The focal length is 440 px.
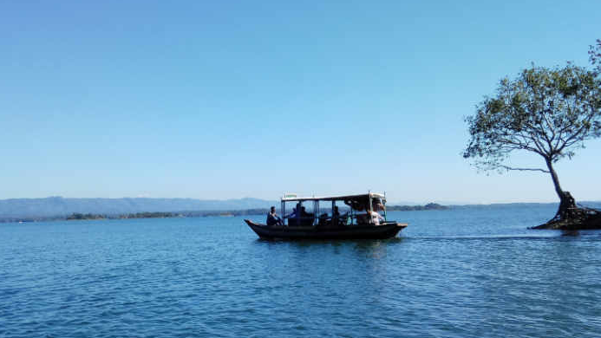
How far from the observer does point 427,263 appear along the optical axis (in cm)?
2528

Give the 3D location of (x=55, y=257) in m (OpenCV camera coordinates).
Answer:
(-22.34, 8.13, 38.10)

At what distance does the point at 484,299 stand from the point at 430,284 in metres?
3.35

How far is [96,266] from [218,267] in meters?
9.83

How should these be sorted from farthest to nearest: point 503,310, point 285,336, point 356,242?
point 356,242
point 503,310
point 285,336

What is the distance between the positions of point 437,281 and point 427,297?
145 inches

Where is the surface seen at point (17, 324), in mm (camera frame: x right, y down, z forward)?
(-9393, 5173, 13650)

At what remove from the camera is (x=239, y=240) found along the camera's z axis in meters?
56.5

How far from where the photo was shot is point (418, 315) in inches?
522

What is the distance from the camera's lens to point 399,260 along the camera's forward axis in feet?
89.7

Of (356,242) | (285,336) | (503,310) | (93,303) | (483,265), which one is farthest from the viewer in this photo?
(356,242)

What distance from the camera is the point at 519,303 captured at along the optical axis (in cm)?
1457

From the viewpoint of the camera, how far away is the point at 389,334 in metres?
11.4

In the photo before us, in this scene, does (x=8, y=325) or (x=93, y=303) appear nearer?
(x=8, y=325)

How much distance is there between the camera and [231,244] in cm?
4927

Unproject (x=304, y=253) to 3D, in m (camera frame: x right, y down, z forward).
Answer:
(0.27, 6.58, 33.63)

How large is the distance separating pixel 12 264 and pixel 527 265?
35953 mm

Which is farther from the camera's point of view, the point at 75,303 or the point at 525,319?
the point at 75,303

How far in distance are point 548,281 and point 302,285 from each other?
10.1m

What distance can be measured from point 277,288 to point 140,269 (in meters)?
12.9

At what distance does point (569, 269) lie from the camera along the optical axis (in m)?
21.4

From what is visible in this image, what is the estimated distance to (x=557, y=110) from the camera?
148 feet

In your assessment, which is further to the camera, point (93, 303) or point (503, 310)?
point (93, 303)
